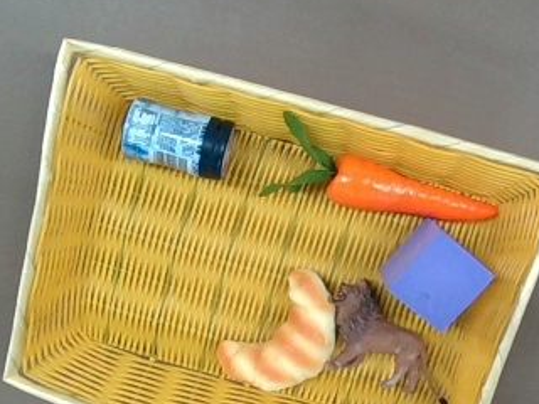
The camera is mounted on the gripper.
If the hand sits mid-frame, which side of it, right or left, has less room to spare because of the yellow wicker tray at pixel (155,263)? left
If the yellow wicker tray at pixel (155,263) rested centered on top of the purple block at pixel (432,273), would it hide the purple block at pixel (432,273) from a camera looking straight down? yes
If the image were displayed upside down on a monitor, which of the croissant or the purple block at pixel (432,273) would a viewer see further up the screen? the croissant
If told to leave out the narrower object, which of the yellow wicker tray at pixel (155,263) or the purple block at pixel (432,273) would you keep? the yellow wicker tray
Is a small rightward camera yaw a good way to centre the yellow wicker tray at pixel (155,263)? no
